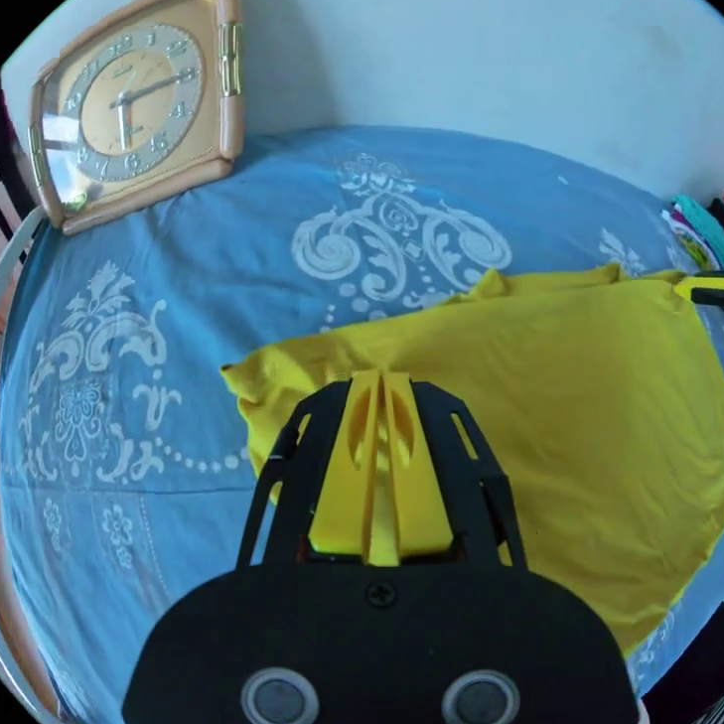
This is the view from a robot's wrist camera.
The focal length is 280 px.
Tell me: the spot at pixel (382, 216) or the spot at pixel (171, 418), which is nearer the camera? the spot at pixel (171, 418)
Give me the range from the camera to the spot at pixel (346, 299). 37.5 centimeters
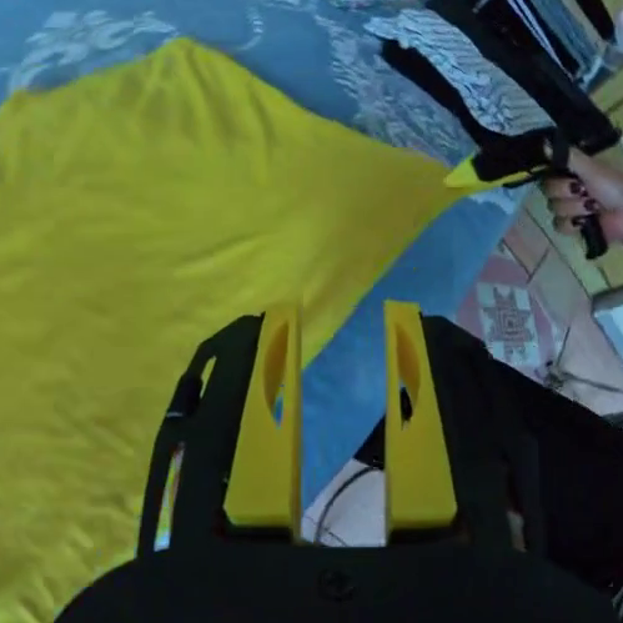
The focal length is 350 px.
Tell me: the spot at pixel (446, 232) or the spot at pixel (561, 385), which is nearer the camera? the spot at pixel (446, 232)
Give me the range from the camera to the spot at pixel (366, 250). 40.6 centimeters
